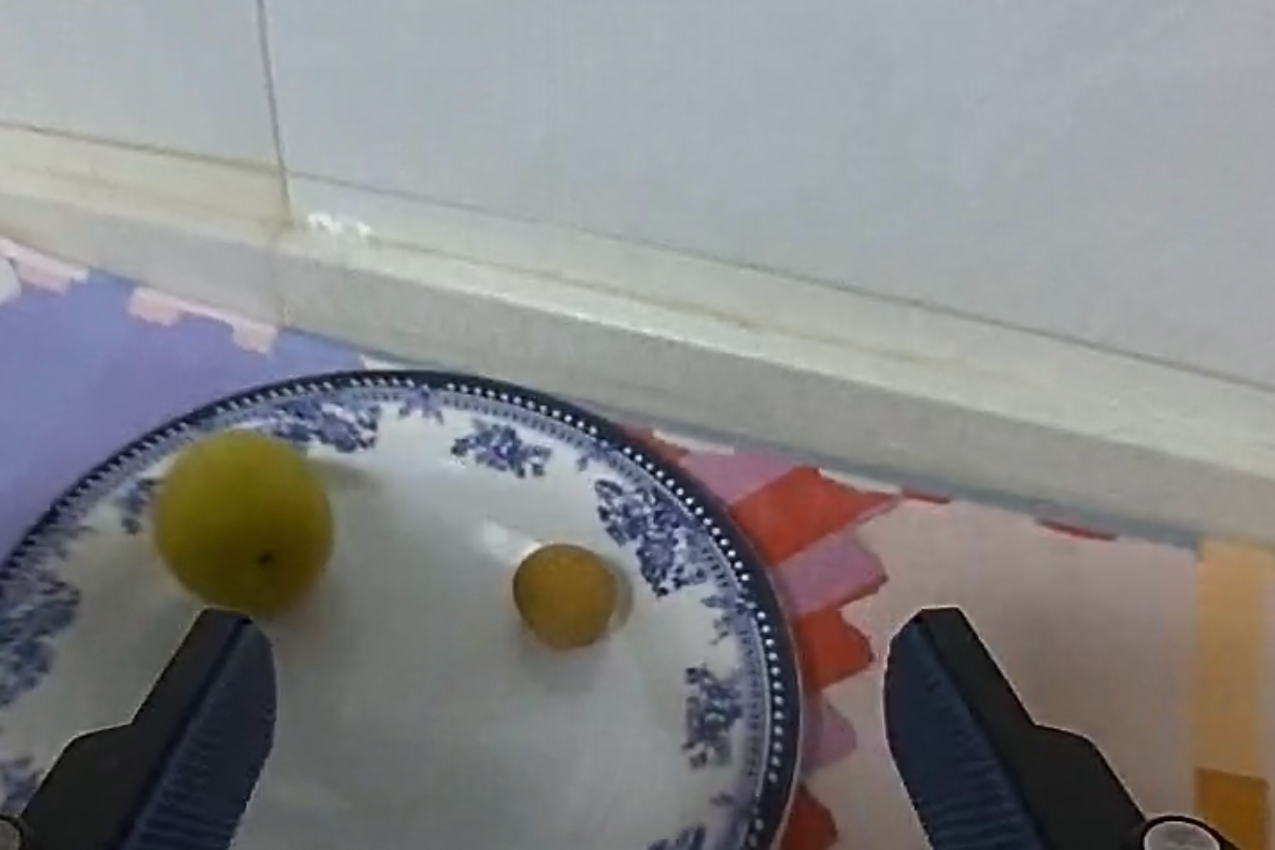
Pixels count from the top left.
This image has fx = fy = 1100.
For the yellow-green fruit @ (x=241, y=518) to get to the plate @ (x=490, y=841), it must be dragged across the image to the right.
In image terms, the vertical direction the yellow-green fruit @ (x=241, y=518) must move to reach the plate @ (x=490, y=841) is down.
